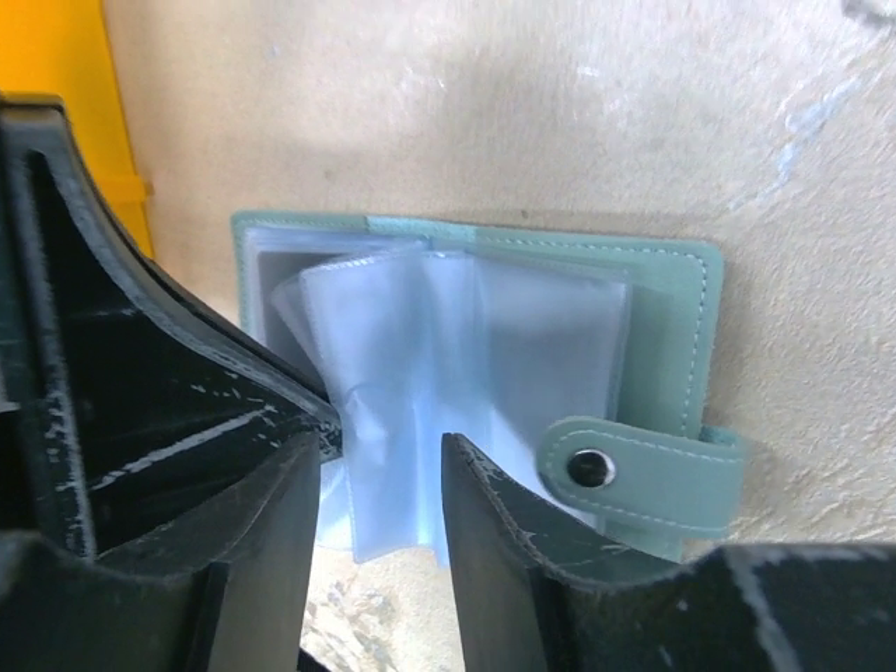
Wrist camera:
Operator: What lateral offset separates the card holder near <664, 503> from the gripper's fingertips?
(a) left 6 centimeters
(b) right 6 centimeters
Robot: b
